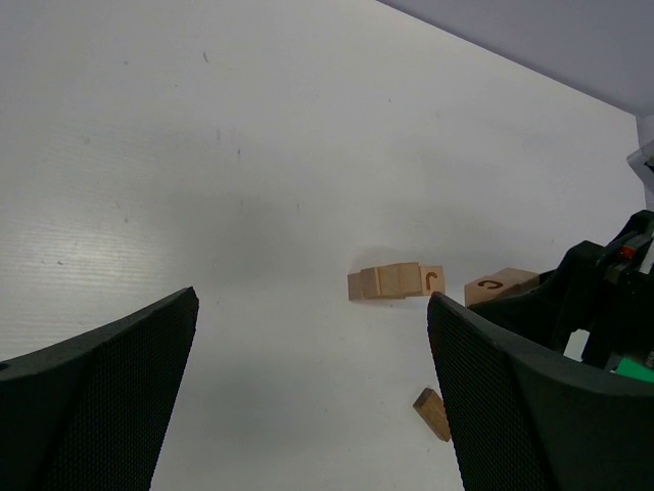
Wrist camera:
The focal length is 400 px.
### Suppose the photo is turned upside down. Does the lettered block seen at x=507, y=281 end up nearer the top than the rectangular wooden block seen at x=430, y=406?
no

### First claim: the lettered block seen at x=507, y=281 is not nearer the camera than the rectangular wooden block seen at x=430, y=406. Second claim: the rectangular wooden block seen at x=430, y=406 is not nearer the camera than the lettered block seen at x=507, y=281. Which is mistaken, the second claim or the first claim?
the first claim

